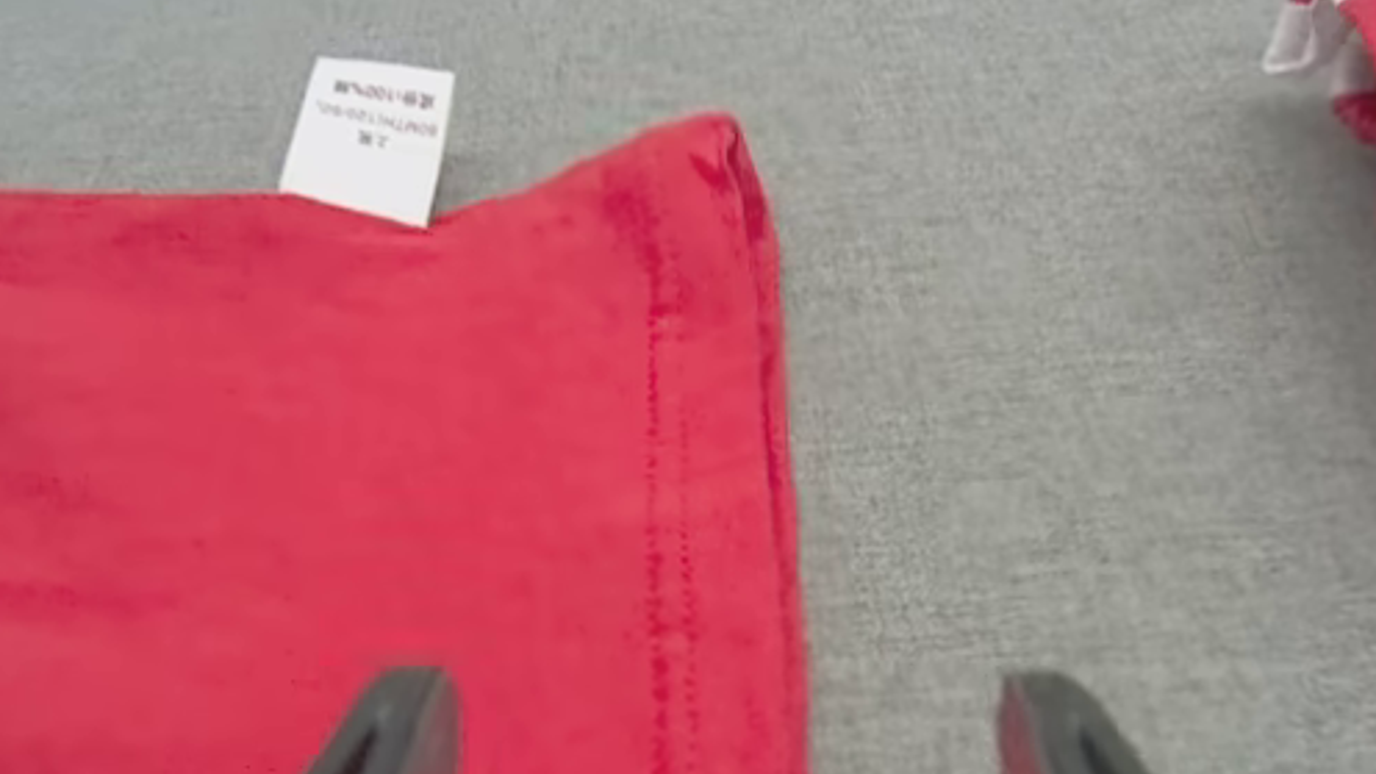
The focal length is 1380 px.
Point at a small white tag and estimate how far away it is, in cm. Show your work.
Position in the image: (359, 165)
Endpoints: (297, 119), (443, 151)
Span in the image = sqrt((443 - 297)^2 + (151 - 119)^2) = 149 px
Actual span ≈ 2.6 cm
Distance = focal length * actual span / span in the image = 1380 * 2.6 / 149 = 24.1 cm
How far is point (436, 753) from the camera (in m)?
0.100
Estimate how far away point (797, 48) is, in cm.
28.6
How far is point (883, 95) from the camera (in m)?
0.271
